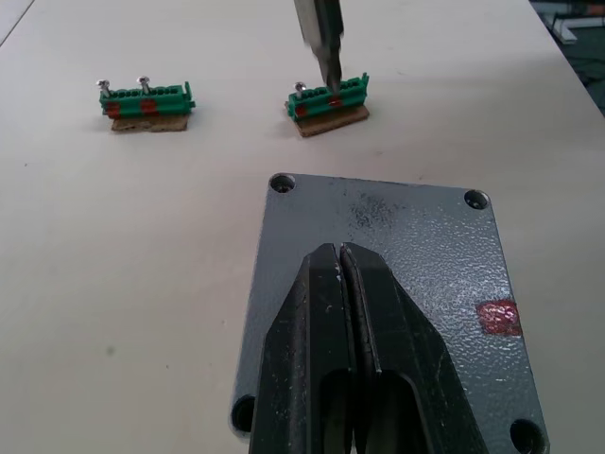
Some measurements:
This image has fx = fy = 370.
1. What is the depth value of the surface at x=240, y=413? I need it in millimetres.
77 millimetres
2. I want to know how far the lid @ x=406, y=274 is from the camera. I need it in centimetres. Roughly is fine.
10 centimetres
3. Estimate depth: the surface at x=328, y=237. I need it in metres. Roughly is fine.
0.11 metres
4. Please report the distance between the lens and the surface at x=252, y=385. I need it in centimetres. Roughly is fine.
8 centimetres
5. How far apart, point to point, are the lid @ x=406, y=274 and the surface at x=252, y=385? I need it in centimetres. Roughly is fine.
5 centimetres
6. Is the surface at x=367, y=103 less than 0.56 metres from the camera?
yes
